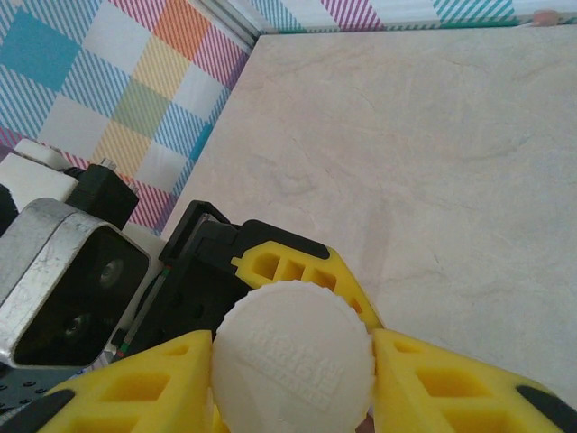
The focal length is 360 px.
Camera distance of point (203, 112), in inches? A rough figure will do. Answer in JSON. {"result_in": 30}
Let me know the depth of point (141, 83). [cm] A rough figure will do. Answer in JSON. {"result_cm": 66}
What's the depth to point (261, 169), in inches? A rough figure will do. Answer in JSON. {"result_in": 23}
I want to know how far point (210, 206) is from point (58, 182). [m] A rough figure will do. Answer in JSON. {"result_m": 0.07}
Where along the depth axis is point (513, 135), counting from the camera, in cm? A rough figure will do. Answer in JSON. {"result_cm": 34}
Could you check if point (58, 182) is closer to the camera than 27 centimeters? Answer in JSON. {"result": true}
